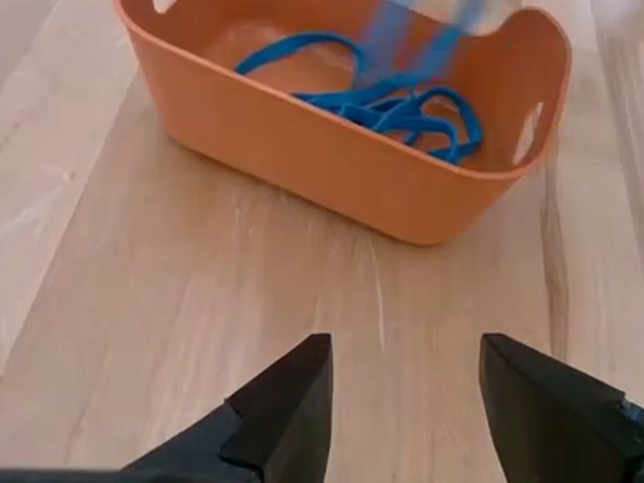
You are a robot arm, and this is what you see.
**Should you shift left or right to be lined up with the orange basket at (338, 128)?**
Looks like left.

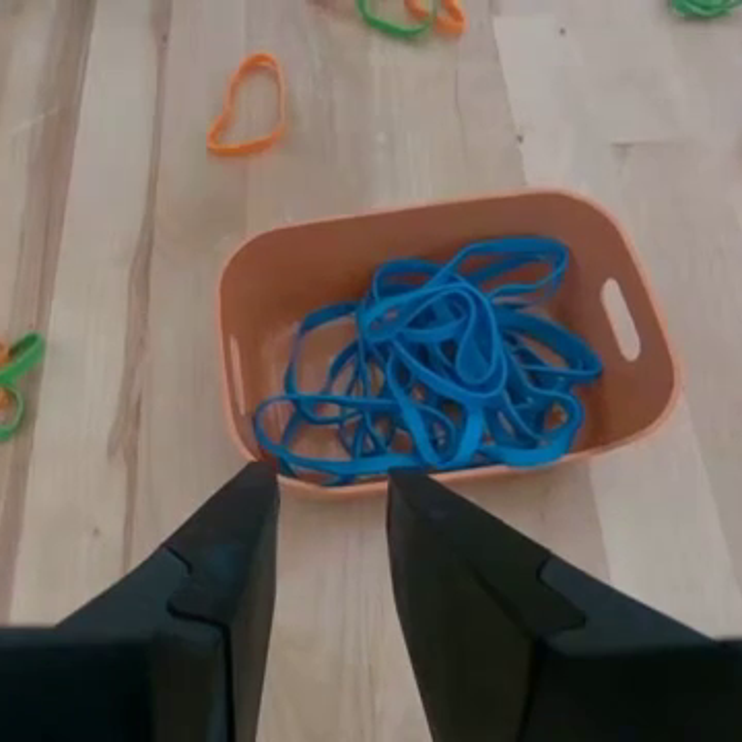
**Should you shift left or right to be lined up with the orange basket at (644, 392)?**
Looks like right.

